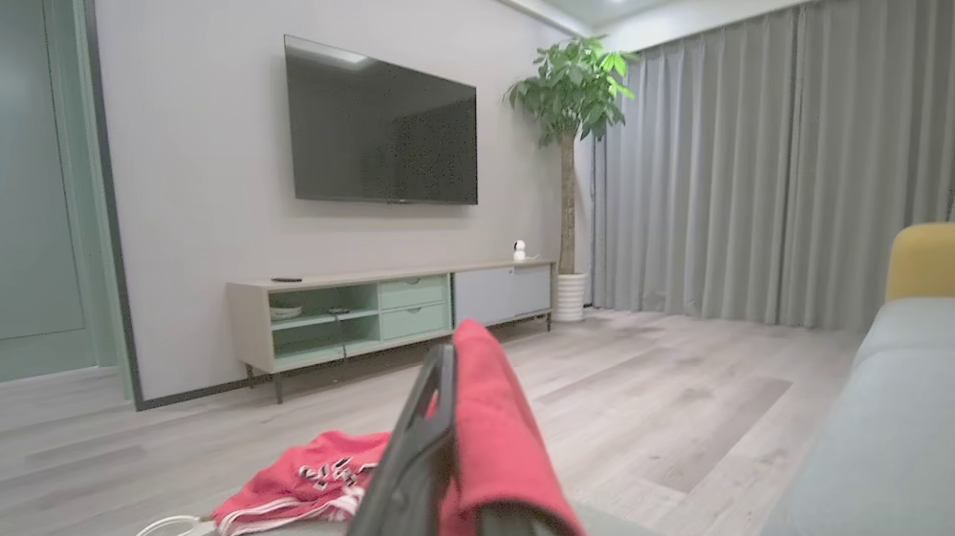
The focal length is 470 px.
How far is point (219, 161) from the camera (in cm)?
205.7
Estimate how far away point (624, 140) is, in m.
3.89
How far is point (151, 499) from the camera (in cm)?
127.8
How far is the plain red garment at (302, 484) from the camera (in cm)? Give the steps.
True span ~ 8.6 cm
Opposite edges: (296, 447), (308, 518)
Span in the image = sqrt((308 - 296)**2 + (518 - 447)**2) = 72 px
Depth = focal length * true span / span in the image = 470 * 8.6 / 72 = 56.1 cm
